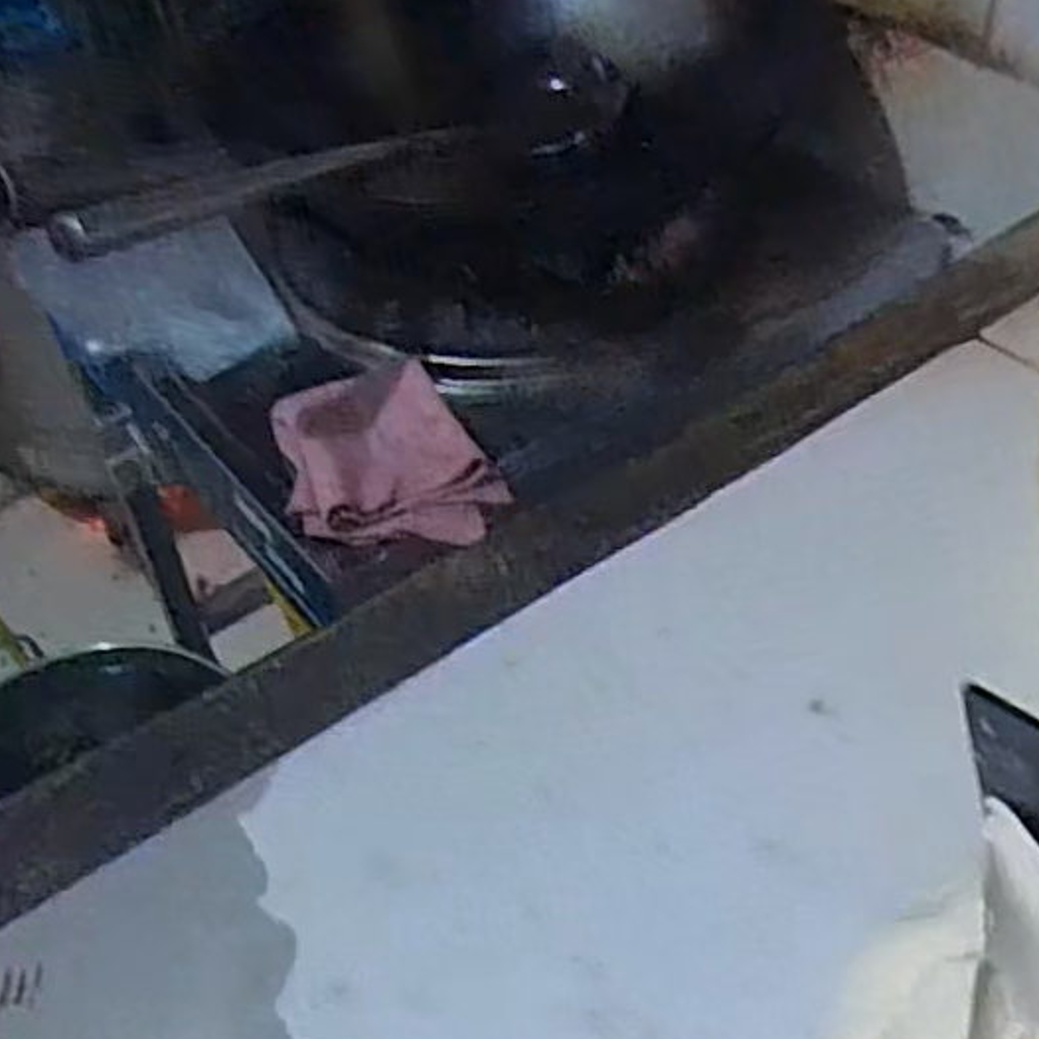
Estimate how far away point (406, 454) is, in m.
0.724
